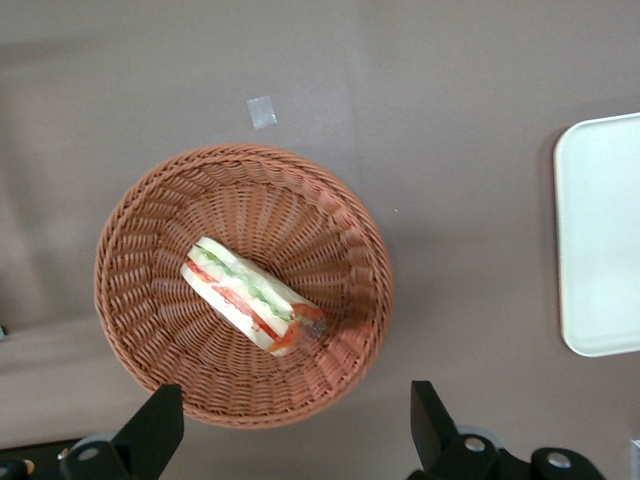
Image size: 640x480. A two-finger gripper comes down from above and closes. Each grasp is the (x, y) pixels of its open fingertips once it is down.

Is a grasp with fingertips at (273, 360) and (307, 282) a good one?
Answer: Yes

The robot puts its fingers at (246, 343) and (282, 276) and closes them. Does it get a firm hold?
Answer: Yes

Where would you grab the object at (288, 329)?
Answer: [[241, 351], [284, 265]]

